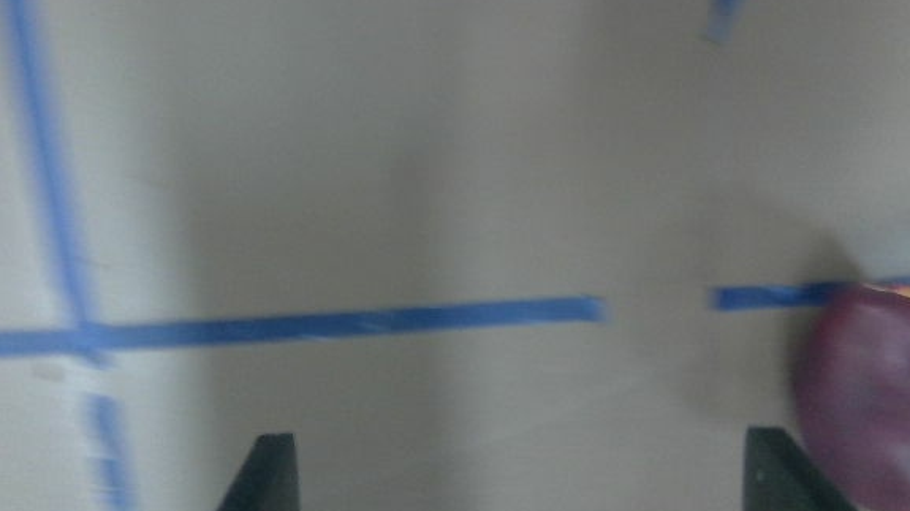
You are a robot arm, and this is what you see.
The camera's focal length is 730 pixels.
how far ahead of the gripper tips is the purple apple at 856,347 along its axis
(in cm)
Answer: 13.4
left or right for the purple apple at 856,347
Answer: right
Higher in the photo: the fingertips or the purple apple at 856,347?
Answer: the purple apple at 856,347
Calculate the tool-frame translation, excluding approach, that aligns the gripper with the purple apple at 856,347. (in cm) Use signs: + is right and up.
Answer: (14.7, -2.4)
